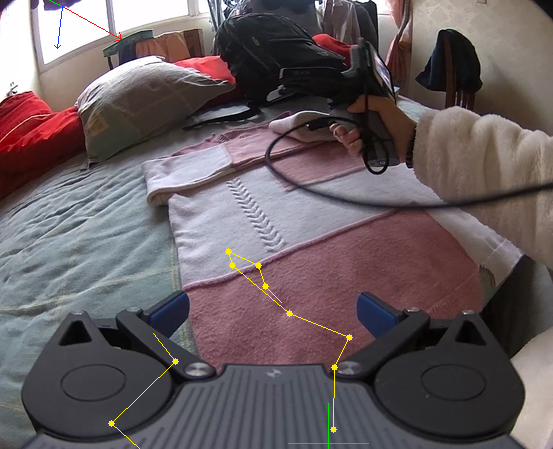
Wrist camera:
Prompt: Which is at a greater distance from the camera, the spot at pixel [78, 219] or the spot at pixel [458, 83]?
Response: the spot at pixel [458, 83]

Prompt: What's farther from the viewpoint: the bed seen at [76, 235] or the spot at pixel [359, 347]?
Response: the bed seen at [76, 235]

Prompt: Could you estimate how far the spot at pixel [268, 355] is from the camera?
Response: approximately 179 millimetres

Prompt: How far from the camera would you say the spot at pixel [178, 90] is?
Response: approximately 592 millimetres

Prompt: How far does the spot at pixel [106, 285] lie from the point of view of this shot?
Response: approximately 236 millimetres

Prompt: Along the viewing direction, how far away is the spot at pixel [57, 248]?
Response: approximately 287 millimetres

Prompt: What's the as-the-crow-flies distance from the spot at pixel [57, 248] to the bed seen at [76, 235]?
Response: approximately 40 millimetres

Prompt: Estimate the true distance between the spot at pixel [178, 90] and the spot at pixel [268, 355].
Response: approximately 684 millimetres

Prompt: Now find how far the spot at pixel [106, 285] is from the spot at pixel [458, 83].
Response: approximately 1642 millimetres

